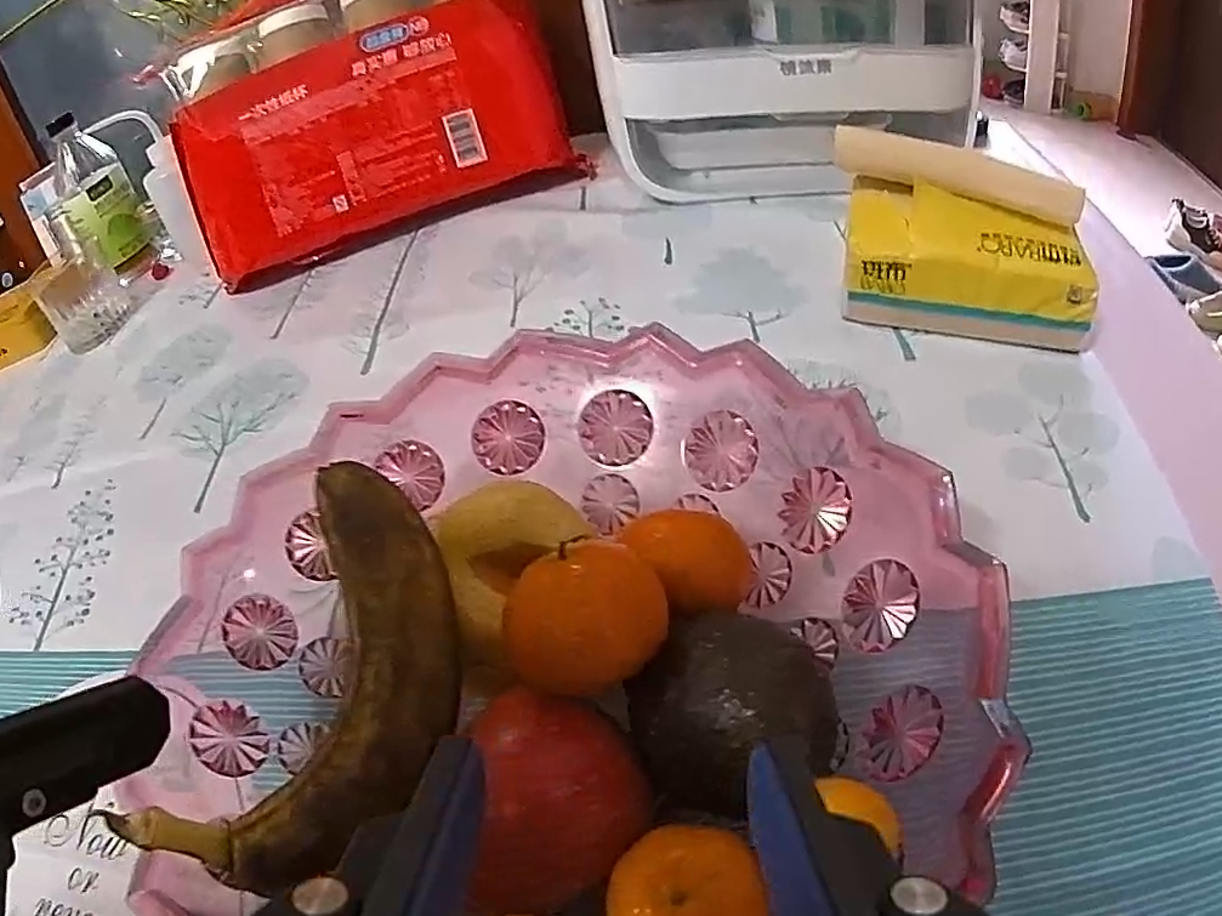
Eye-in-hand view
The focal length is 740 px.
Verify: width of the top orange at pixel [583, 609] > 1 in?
yes

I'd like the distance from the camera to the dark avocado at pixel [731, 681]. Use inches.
roughly 7.4 in

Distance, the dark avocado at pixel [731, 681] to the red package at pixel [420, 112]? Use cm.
roughly 46.2 cm

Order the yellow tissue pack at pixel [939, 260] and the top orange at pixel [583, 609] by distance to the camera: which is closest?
the top orange

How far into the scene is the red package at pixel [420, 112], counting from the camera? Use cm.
roughly 44.2 cm

